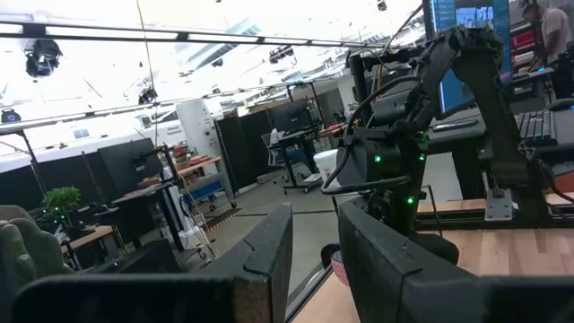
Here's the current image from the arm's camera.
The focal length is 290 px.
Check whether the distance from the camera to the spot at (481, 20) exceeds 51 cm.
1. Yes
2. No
1.
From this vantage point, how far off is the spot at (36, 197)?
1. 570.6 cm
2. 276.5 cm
2.
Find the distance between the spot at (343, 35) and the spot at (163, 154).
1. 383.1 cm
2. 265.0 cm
1.
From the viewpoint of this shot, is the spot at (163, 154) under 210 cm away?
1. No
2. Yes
1.
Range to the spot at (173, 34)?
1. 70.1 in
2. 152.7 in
2.
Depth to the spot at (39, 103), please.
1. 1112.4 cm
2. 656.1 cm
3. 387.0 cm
3.
